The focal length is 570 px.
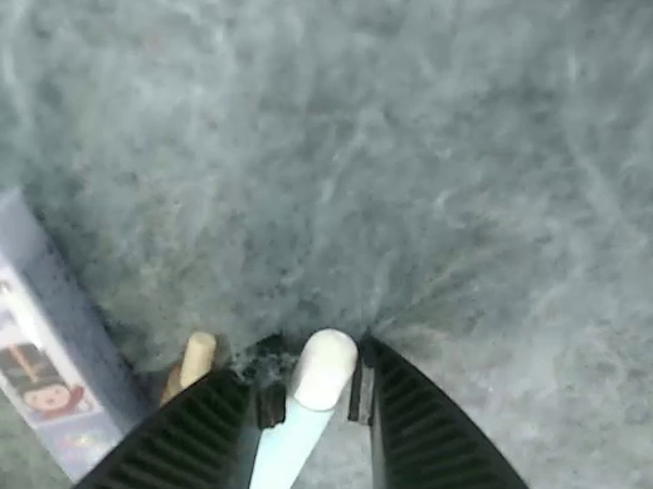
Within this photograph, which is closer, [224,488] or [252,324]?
[224,488]

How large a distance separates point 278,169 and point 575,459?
0.103 meters

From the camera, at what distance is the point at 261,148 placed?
11.2cm

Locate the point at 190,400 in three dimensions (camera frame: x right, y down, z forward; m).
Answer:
(-0.026, 0.029, 0.106)

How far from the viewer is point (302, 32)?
0.341 feet

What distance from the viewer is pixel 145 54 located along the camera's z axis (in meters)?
0.106

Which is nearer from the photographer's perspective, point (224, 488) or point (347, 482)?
point (224, 488)

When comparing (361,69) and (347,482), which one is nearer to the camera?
(361,69)

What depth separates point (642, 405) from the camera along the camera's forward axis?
0.134 metres

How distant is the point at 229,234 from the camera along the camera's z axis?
0.119 m

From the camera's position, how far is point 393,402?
10.7 cm

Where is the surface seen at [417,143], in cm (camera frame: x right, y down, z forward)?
(1.8, -2.0, 11.1)

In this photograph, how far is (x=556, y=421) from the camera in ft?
0.445

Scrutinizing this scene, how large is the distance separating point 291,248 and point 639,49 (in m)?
0.076

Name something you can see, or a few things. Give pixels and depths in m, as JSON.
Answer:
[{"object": "white cap", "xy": [323, 366], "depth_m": 0.117}, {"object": "eraser box", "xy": [25, 328], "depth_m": 0.107}]

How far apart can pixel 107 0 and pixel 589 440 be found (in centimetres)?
14.2

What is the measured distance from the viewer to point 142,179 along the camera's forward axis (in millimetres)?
115

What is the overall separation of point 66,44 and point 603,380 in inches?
5.24
